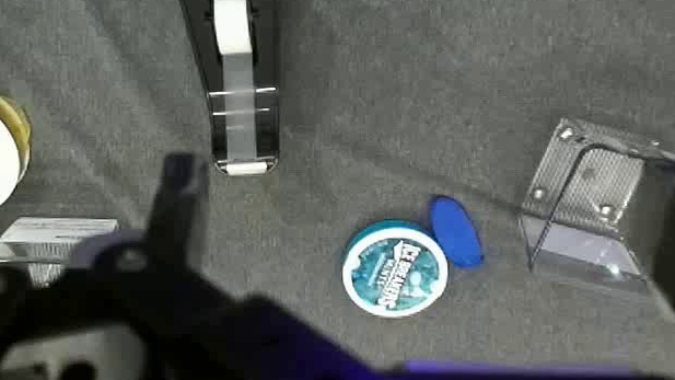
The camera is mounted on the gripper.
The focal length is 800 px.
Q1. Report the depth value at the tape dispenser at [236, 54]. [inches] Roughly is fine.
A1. Depth: 20 in.

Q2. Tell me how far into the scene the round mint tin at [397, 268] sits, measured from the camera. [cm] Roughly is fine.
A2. About 60 cm.

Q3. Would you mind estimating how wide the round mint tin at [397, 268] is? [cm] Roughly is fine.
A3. Probably around 8 cm.

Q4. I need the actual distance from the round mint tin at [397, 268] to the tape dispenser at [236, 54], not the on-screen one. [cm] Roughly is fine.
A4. Approximately 21 cm.

